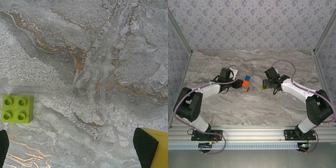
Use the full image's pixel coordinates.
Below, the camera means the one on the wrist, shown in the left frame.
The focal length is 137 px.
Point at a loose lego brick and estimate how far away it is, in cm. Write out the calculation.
Location: (18, 109)
Edges: (2, 109), (33, 109)
Size in the image = 33 - 2 = 31 px
Physical size ≈ 3.5 cm
Distance = focal length * physical size / size in the image = 137 * 3.5 / 31 = 15.5 cm
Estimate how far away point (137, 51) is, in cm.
18.4
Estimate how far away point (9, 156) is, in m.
0.17
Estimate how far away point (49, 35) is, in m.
0.18
